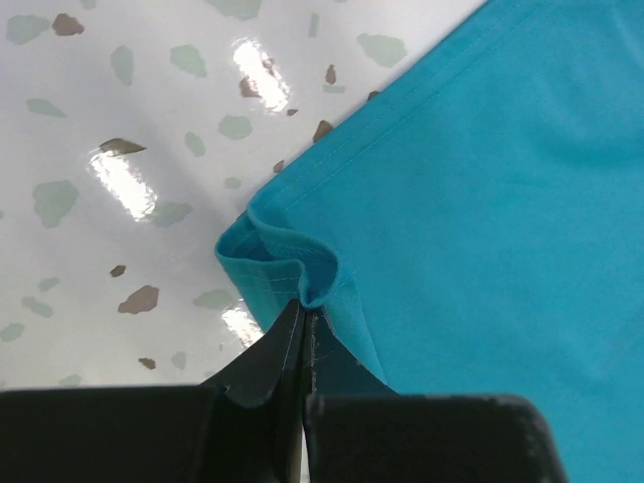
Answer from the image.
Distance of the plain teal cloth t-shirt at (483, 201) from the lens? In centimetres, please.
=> 21.2 centimetres.
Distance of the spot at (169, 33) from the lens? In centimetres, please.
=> 16.8 centimetres.
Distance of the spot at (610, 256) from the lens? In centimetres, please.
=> 23.9 centimetres.
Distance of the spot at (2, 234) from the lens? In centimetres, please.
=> 17.1 centimetres.
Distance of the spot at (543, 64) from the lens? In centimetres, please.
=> 20.3 centimetres.
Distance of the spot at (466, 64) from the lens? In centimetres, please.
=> 19.7 centimetres.
